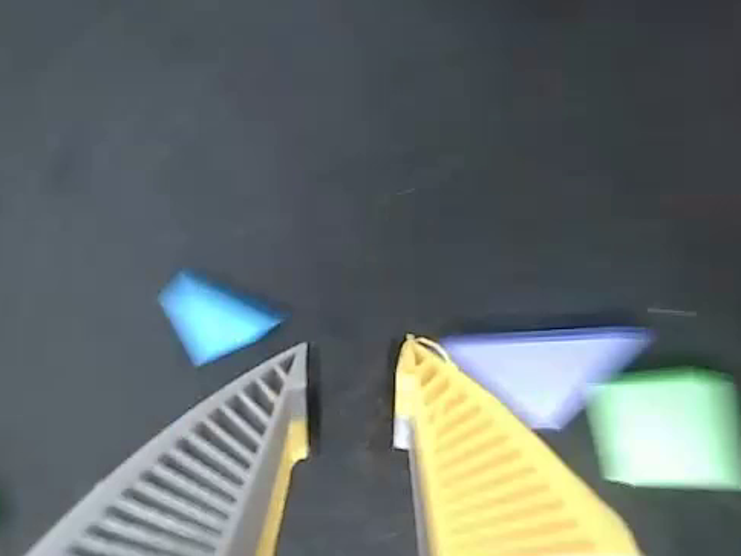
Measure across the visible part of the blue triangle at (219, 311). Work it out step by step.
Real size ≈ 3.3 cm
Edge pixels: (200, 276), (241, 348)
Apparent size = √((241 - 200)² + (348 - 276)²) = 83 px
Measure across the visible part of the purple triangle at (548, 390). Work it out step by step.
Real size ≈ 3.5 cm
Edge pixels: (545, 331), (550, 429)
Apparent size = √((550 - 545)² + (429 - 331)²) = 98 px
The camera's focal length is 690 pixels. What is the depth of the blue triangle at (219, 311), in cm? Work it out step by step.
Depth = focal length × real size / apparent size = 690 × 3.3 / 83 = 27.4 cm
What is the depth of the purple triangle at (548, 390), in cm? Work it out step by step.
Depth = focal length × real size / apparent size = 690 × 3.5 / 98 = 24.6 cm
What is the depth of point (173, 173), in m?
0.272
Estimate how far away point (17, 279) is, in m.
0.317
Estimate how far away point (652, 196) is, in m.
0.212
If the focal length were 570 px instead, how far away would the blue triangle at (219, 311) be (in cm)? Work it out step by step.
Depth = focal length × real size / apparent size = 570 × 3.3 / 83 = 22.7 cm
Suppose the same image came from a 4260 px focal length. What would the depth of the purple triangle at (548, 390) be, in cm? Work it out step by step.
Depth = focal length × real size / apparent size = 4260 × 3.5 / 98 = 152.1 cm
